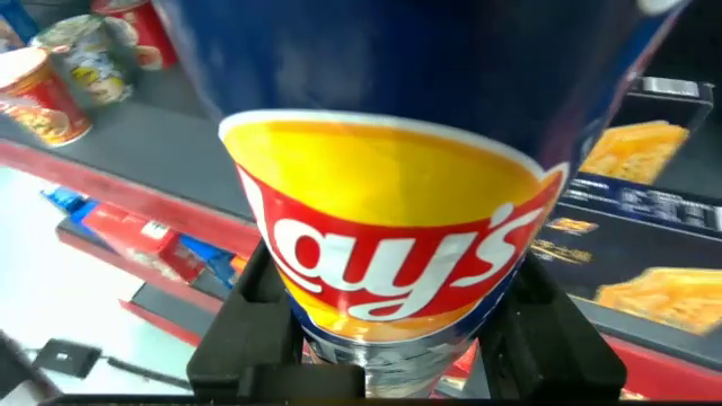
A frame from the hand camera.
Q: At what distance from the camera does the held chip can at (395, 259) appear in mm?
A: 54
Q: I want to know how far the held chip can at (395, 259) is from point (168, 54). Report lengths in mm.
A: 662
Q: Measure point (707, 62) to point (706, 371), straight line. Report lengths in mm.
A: 259
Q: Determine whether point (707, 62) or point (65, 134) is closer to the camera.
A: point (707, 62)
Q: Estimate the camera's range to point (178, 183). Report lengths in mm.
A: 450
